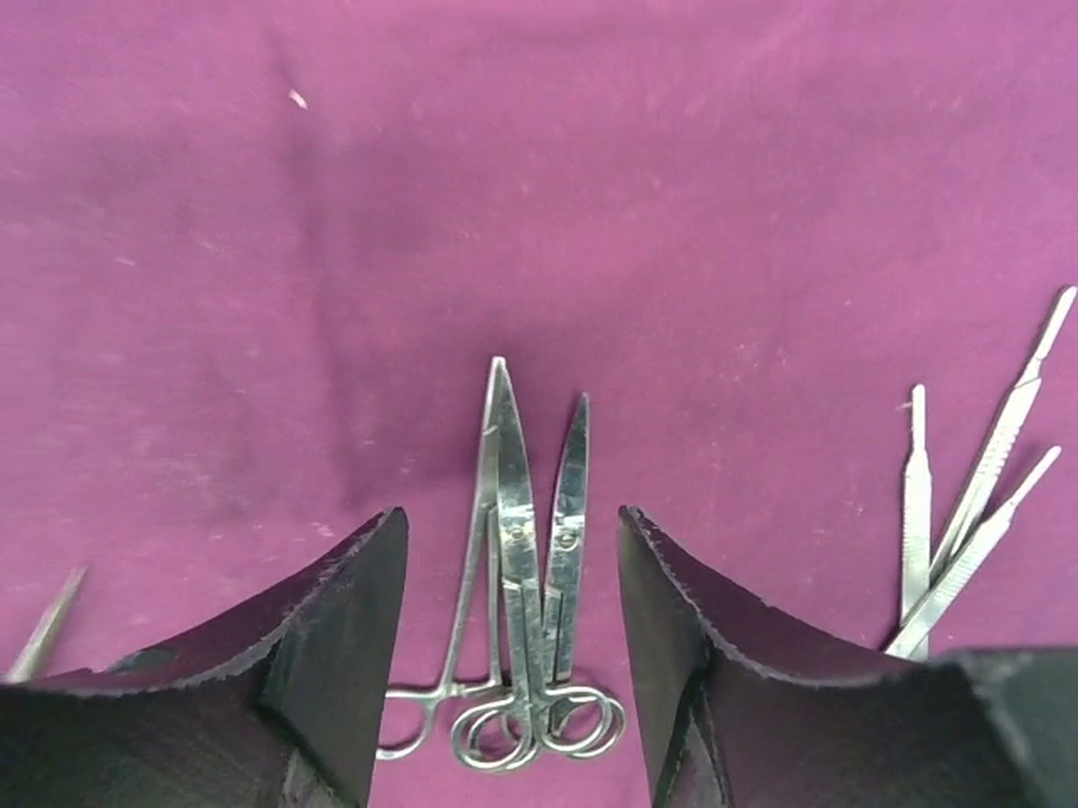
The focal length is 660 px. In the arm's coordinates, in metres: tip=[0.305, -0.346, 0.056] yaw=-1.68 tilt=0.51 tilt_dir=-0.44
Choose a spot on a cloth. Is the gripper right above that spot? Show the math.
Cloth: pixel (738, 219)
Where the gripper would land: (494, 452)
Gap right in the image ≈ 0.065 m
Gap up in the image ≈ 0.062 m
Image right, in the arm's axes = (cos(yaw), sin(yaw)) = (cos(-1.68), sin(-1.68)) = (-0.109, -0.994)
Image up, in the arm's axes = (-sin(yaw), cos(yaw)) = (0.994, -0.109)
Move = gap right × image right + gap up × image up = 0.065 × (-0.109, -0.994) + 0.062 × (0.994, -0.109) = (0.055, -0.071) m
New position = tip + move = (0.305, -0.346) + (0.055, -0.071) = (0.360, -0.417) m
Length of the move = √(0.055² + (-0.071)²) = 0.090 m
Lined up (within 0.02 m)? 0.090 ≥ 0.02, so no
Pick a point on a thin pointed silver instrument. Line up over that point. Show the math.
Thin pointed silver instrument: pixel (39, 647)
Where the gripper would land: (494, 452)
Gap right in the image ≈ -0.126 m
Gap up in the image ≈ -0.050 m
Image right, in the arm's axes = (cos(yaw), sin(yaw)) = (cos(-1.68), sin(-1.68)) = (-0.109, -0.994)
Image up, in the arm's axes = (-sin(yaw), cos(yaw)) = (0.994, -0.109)
Move = gap right × image right + gap up × image up = -0.126 × (-0.109, -0.994) + (-0.050) × (0.994, -0.109) = (-0.036, 0.131) m
New position = tip + move = (0.305, -0.346) + (-0.036, 0.131) = (0.269, -0.215) m
Length of the move = √((-0.036)² + 0.131²) = 0.136 m
Lined up before the move (within 0.02 m)? 0.136 ≥ 0.02, so no
